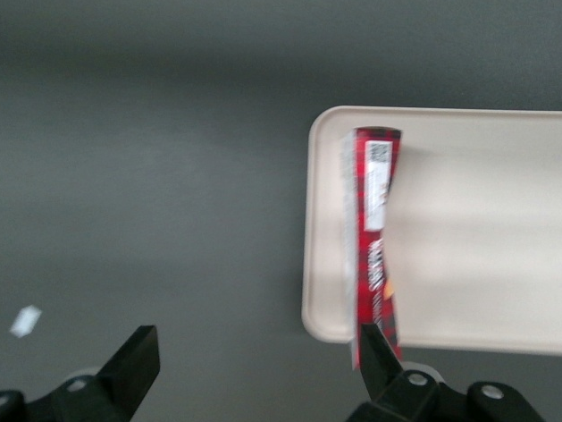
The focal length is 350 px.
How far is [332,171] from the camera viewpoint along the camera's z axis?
0.39 m

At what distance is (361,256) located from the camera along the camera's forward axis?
28.6 cm

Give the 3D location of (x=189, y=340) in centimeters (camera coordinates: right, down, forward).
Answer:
(-11.4, 16.1, 42.9)

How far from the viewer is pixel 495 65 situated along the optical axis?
0.36 metres

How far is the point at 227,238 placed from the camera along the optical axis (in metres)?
0.41

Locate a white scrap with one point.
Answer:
(27, 320)

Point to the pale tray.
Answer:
(477,248)

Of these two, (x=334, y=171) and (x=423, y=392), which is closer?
(x=423, y=392)

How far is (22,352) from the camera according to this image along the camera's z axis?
44.9 centimetres

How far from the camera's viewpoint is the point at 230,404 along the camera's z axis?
17.17 inches

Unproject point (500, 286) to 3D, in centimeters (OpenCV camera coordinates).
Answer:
(25.1, 8.6, 39.1)

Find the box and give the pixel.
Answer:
(376, 229)

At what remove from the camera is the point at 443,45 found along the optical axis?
14.37 inches

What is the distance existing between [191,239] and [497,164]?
0.35 m

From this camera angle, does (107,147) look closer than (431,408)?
No

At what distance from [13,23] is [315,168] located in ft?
1.24

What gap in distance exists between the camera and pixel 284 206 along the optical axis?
0.40 meters

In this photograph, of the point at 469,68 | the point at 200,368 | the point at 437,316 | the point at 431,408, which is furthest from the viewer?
the point at 200,368

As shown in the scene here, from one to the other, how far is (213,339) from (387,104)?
0.34 metres

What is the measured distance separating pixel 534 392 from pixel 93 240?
1.832 feet
